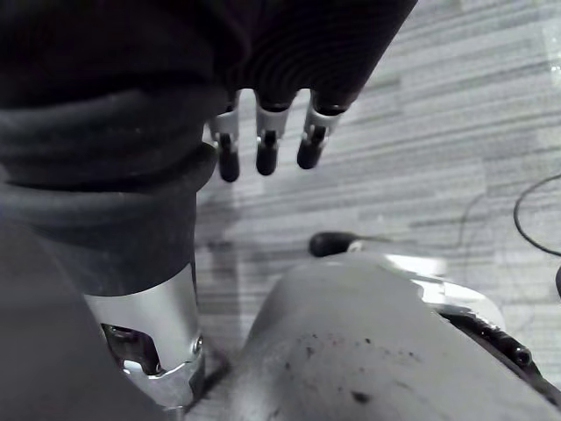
Query: Compare the surface at (316, 227) with the surface at (197, 264): which one is closer to the camera? Answer in a sentence.
Result: Of the surface at (316, 227) and the surface at (197, 264), nearest the camera position is the surface at (316, 227).
Query: camera to the surface at (486, 96) distance pls
Answer in a sentence.
Result: The z-distance from the camera to the surface at (486, 96) is 497 mm.
Query: For the surface at (536, 200) and the surface at (245, 350), whose distance to the camera is larger? Answer in a sentence.
Result: Seen from the camera, of the surface at (536, 200) and the surface at (245, 350) the further one is the surface at (536, 200).
Query: Camera distance of the surface at (270, 144)? Answer in a sentence.
Result: The range from the camera to the surface at (270, 144) is 144 mm.
